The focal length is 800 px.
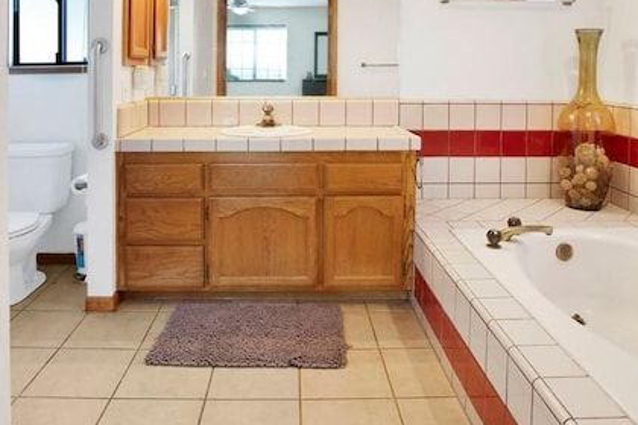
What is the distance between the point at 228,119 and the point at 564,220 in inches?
68.5

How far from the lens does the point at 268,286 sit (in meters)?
3.68

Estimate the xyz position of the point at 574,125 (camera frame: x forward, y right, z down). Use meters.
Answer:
(3.83, 1.23, -0.42)

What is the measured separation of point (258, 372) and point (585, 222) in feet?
5.22

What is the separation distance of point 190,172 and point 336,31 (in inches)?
43.2

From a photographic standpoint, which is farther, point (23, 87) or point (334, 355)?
point (23, 87)

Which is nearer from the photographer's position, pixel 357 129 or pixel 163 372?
pixel 163 372

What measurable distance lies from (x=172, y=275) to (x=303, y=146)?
0.83m

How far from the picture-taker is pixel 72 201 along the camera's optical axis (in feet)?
14.7

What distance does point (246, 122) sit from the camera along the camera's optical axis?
4.12 meters

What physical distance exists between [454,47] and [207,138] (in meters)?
1.39

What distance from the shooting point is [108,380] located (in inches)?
110

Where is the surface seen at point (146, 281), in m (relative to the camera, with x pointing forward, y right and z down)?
(3.66, -0.78, 0.31)

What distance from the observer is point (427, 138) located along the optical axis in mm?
4107

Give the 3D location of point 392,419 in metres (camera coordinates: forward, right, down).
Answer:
(2.47, 0.23, 0.64)

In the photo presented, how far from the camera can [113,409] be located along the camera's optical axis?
255 cm

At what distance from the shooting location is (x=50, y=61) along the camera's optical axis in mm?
4347

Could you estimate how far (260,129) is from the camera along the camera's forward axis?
3.88 meters

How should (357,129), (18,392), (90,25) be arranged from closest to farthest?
(18,392) < (90,25) < (357,129)

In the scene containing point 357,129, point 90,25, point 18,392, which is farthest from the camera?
point 357,129

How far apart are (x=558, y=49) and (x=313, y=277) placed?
5.66 feet

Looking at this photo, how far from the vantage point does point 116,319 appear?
11.5 ft
